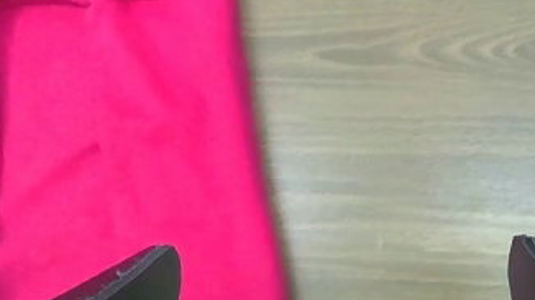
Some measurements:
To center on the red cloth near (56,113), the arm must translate left.
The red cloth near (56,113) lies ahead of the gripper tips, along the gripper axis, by 18.7 cm.
